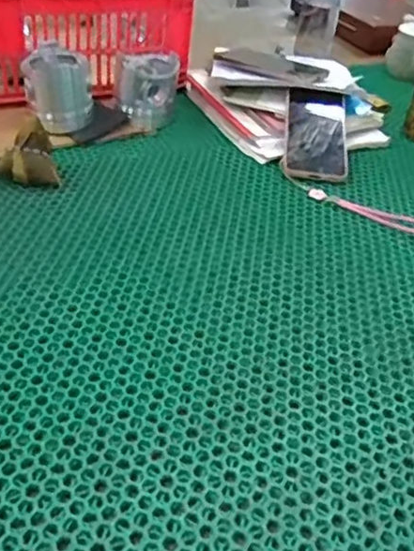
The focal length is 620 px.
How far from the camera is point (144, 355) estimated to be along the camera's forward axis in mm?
498

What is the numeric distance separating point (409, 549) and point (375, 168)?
1.678 ft

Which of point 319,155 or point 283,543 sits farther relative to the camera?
point 319,155

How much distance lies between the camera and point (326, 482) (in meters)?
0.420

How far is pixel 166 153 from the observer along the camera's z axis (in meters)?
0.781

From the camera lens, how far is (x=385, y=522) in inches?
15.75

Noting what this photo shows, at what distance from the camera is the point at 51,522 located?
38.5 centimetres

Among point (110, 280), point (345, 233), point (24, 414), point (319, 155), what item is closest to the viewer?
point (24, 414)

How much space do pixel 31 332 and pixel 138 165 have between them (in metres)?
0.303

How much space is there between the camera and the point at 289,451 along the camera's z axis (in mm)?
437

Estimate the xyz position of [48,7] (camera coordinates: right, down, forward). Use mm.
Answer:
(-198, -336, 764)

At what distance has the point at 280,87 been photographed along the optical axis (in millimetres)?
826

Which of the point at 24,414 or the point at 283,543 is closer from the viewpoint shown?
the point at 283,543

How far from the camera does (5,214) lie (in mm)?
644

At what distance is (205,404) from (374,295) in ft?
0.695

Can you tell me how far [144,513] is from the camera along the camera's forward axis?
0.393 meters

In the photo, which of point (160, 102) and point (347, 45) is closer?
point (160, 102)

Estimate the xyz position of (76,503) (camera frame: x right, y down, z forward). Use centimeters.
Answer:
(-8.2, 14.4, 39.6)

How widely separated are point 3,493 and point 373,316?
0.338m

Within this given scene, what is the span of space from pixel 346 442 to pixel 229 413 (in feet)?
0.286

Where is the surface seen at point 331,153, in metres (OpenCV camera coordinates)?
(0.158, -0.155, 0.772)

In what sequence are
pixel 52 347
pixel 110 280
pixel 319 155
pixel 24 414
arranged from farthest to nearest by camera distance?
pixel 319 155
pixel 110 280
pixel 52 347
pixel 24 414

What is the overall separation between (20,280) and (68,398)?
0.149m
